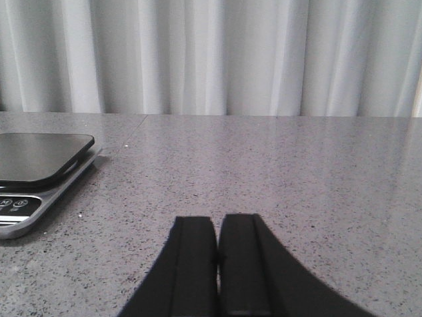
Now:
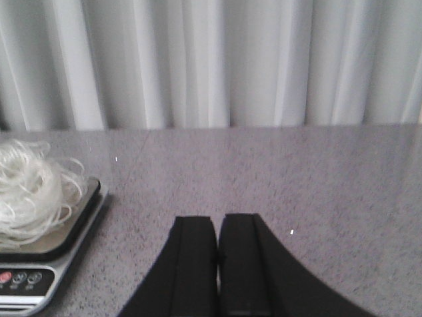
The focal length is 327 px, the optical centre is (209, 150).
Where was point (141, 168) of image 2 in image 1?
[136, 140]
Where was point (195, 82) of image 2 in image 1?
[193, 70]
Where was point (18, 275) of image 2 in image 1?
[3, 201]
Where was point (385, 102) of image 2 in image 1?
[378, 96]
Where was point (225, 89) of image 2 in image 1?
[223, 77]
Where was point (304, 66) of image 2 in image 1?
[300, 56]
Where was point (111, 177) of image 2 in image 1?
[105, 145]
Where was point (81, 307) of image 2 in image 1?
[66, 234]
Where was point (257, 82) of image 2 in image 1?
[254, 72]
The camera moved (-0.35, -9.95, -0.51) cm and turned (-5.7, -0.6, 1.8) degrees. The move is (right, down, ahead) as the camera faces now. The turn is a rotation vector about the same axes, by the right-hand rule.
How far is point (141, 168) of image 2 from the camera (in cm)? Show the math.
Same point in image 1: (136, 140)
Lens distortion: small
Without the rotation = (136, 140) rotated by (5.7, 0.6, -1.8) degrees = (138, 110)
Shift in y = 110 − 168 = -58 px
Pixels from centre = 110 − 150 = -40 px
Depth = (focal length × move down − pixels from centre × move ahead) / shift = (327 × (-9.95) − (-40) × (-0.51)) / (-58) = (-3253.65 − 20.4) / (-58) = -3274.05 / (-58) = 56.4 cm
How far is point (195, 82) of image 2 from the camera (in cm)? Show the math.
Same point in image 1: (193, 70)
Lens distortion: small
Without the rotation = (193, 70) rotated by (5.7, 0.6, -1.8) degrees = (193, 35)
Shift in y = 35 − 82 = -47 px
Pixels from centre = 35 − 150 = -115 px
Depth = (focal length × move down − pixels from centre × move ahead) / shift = (327 × (-9.95) − (-115) × (-0.51)) / (-47) = (-3253.65 − 58.65) / (-47) = -3312.3 / (-47) = 70.5 cm
